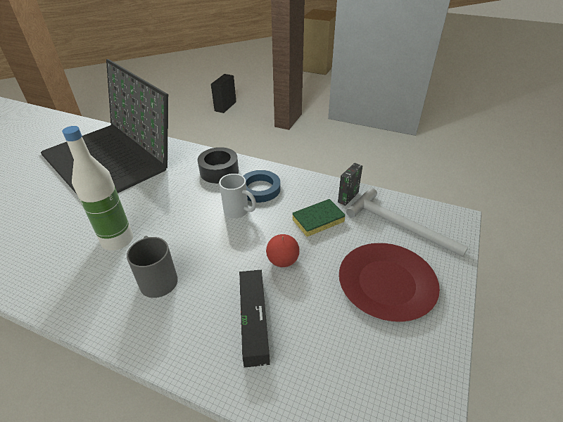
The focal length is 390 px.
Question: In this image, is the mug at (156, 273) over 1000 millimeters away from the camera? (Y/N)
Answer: N

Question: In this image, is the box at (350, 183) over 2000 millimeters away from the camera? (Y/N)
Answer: N

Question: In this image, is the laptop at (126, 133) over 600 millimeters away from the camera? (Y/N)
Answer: Y

